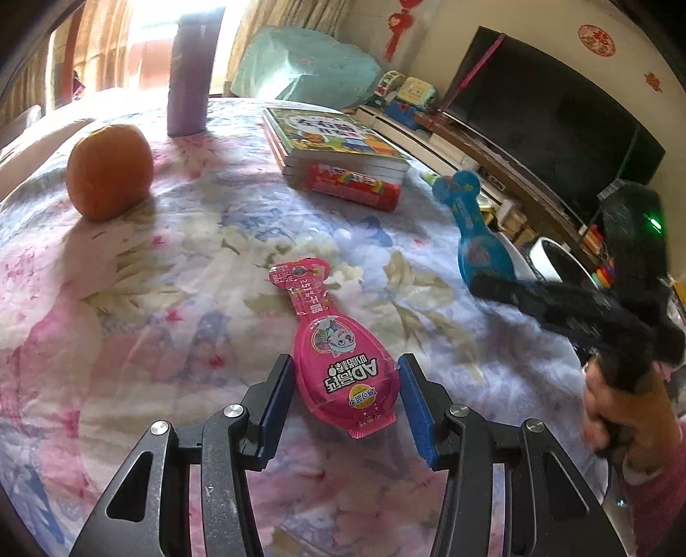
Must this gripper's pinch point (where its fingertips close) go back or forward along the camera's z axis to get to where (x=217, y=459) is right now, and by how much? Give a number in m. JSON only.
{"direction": "back", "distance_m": 0.076}

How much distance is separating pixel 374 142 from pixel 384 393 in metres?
0.357

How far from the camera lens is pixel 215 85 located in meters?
1.482

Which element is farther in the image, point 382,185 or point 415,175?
point 415,175

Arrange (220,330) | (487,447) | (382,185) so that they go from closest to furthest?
(487,447)
(220,330)
(382,185)

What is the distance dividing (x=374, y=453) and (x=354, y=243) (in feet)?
0.553

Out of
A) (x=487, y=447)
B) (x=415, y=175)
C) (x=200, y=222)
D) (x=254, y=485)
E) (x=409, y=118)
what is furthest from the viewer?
(x=409, y=118)

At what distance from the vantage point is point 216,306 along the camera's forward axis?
15.7cm

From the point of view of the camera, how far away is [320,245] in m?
0.219

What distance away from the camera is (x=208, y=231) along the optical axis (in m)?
0.196

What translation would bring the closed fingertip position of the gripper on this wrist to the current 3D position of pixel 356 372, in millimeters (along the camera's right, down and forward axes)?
(4, -1, -18)

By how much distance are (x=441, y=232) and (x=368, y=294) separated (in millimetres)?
150

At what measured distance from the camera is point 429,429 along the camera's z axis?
0.235ft

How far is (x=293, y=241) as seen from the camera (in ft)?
0.700

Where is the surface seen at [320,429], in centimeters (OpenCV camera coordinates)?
(-1.5, 7.5, 13.5)

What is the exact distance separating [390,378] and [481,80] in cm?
166.1

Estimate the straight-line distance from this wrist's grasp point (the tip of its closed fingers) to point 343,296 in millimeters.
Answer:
69

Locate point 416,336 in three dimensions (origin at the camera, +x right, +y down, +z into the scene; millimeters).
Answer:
(50, 31, 189)

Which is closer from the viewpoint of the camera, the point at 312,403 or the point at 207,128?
the point at 312,403

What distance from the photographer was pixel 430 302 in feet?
0.702

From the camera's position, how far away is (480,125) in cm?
112.0

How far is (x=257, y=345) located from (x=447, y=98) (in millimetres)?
1704

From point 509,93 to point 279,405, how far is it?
162.3 centimetres

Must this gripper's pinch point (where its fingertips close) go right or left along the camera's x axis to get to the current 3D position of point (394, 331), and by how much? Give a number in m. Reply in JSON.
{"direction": "right", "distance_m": 0.034}

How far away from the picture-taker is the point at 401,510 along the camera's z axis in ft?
0.378

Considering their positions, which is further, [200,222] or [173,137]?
[173,137]

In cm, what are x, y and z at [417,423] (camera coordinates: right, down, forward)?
(2.5, 4.5, 8.4)
